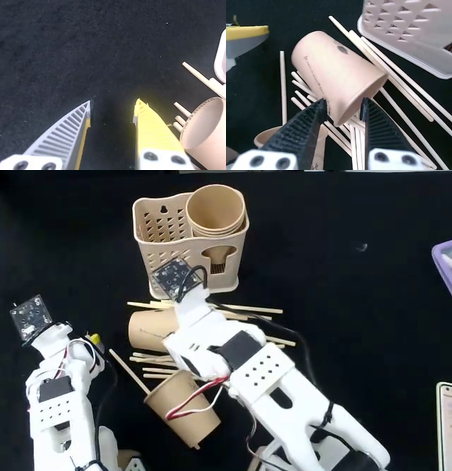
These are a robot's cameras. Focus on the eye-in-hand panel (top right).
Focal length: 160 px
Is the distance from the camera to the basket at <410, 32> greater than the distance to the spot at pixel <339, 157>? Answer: no
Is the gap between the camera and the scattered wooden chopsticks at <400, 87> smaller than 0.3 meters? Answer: yes
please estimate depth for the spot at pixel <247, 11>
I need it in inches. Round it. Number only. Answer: 9
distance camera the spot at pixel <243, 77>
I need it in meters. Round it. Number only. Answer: 0.22
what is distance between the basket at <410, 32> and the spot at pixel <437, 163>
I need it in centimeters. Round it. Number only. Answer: 16
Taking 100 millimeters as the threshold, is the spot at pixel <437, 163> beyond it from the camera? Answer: yes
